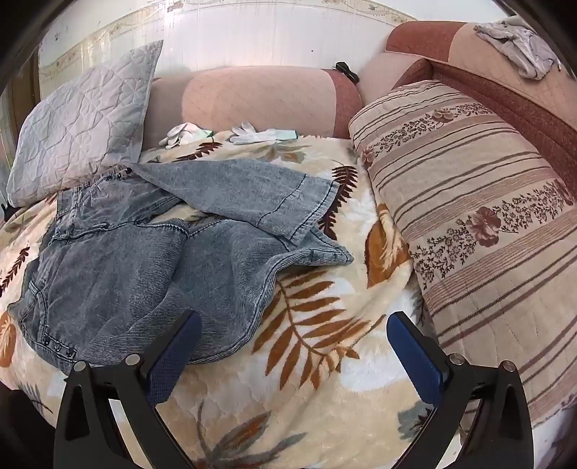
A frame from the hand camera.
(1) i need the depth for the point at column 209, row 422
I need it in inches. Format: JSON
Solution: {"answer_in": 5.6}
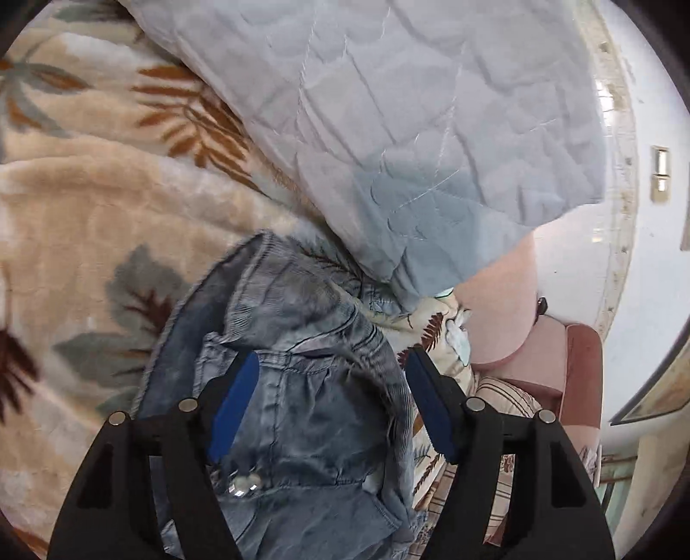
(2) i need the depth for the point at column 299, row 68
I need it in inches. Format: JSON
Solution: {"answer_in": 3.9}
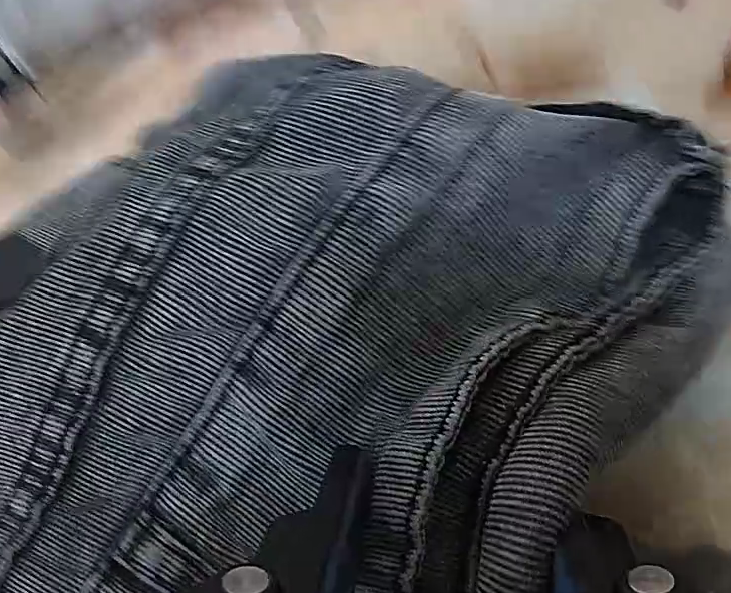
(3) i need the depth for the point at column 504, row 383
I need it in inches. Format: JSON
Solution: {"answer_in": 4.4}
